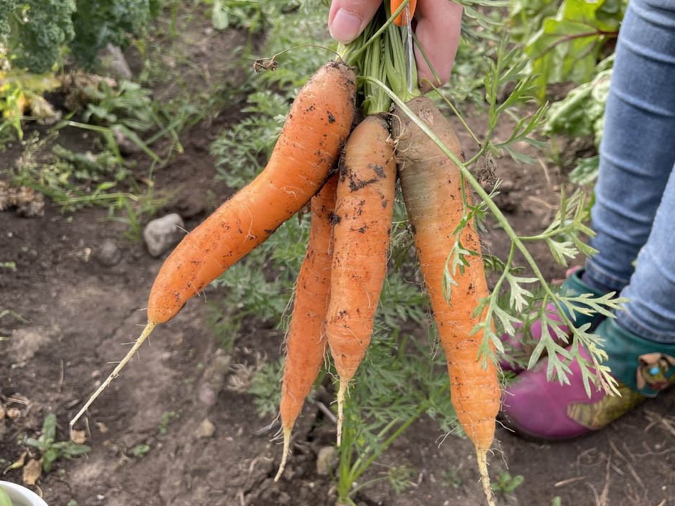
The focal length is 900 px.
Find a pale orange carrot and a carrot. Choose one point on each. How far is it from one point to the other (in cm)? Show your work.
Pale orange carrot: at (307, 314), depth: about 50.2 cm
Carrot: at (256, 200), depth: about 46.7 cm
Gap in the image plane: about 6.5 cm
Depth gap = 50.2 - 46.7 = 3.5 cm
Total distance = sqrt(gap in the image plane^2 + depth gap^2) = sqrt(6.5^2 + 3.5^2) = 7.4 cm
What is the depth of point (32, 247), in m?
0.642
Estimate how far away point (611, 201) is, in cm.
59.8
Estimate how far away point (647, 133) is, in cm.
56.8
